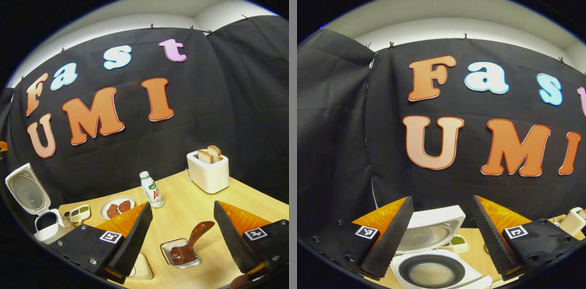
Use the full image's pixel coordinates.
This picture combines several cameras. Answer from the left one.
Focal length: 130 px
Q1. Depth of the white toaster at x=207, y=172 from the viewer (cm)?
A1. It's about 43.8 centimeters away.

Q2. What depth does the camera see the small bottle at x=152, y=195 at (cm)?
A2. Estimated at 50.0 centimeters.

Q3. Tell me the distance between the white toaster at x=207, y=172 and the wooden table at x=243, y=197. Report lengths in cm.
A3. Somewhere around 20.1 centimeters.

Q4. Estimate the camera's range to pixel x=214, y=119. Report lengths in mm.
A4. About 817 millimeters.

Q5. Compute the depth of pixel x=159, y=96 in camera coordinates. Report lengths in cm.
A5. Roughly 75.7 centimeters.

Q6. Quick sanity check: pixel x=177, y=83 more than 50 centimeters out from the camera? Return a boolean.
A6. true

